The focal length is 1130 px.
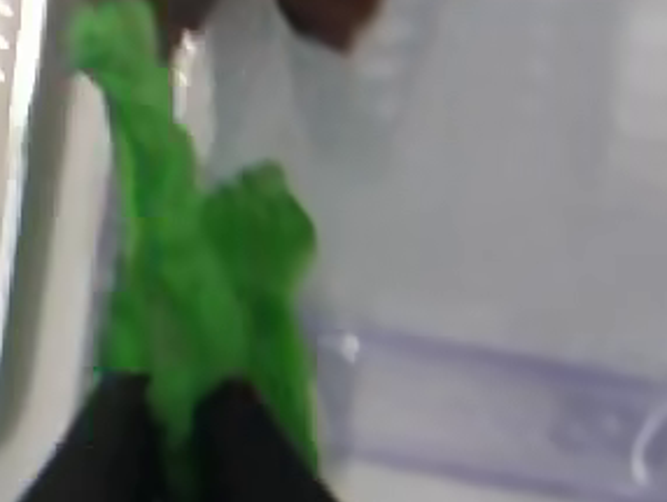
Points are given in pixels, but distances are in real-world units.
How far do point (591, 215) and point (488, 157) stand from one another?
0.096ft

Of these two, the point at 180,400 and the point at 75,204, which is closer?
the point at 180,400

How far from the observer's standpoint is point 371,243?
0.284 meters

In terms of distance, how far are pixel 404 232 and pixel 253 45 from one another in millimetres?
59

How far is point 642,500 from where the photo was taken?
1.015ft

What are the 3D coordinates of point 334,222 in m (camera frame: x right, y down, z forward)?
(0.000, -0.007, 0.281)

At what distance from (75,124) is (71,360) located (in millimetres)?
60

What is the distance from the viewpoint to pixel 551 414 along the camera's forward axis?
30.1 cm

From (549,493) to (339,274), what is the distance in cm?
8.0

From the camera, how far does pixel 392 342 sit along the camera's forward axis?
0.953 ft

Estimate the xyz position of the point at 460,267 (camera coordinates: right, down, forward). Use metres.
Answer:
(0.031, 0.004, 0.288)

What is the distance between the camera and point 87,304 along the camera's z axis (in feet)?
0.915

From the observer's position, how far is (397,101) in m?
0.275

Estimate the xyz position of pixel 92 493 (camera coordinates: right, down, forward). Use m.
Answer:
(-0.019, 0.020, 0.091)

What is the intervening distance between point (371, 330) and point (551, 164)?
0.059 m

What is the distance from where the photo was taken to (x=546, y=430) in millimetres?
302

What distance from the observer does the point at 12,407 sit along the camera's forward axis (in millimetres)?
282

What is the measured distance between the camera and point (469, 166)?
282mm

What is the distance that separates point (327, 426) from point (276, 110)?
82 millimetres

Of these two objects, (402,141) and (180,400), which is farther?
(402,141)

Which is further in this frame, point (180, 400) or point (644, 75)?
point (644, 75)
